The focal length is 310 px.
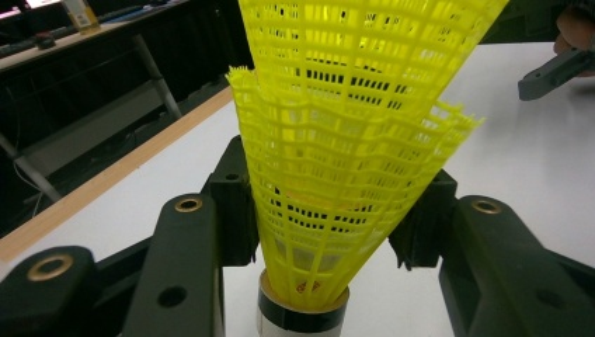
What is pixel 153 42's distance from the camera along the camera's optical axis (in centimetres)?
192.1

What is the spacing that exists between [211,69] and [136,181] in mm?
2216

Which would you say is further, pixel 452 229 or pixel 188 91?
pixel 188 91

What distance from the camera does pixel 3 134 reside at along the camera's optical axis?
125.1 cm

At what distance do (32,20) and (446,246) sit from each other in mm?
1759

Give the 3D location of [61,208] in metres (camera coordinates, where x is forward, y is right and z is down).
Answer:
(0.388, -0.304, 0.051)

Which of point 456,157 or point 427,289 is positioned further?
point 456,157

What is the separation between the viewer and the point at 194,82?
2292 mm

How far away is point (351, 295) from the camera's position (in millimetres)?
199

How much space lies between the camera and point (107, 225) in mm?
311

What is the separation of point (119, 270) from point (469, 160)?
283 millimetres

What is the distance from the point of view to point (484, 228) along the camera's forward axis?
6.8 cm

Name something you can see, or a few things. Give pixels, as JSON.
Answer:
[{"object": "shuttlecocks", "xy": [344, 160]}]

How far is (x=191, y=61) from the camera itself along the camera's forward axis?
2.220 m

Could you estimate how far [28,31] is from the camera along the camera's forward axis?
125.9cm

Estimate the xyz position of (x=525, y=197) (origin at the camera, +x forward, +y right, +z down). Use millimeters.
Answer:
(229, 173, 22)

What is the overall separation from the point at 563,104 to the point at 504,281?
0.353 m
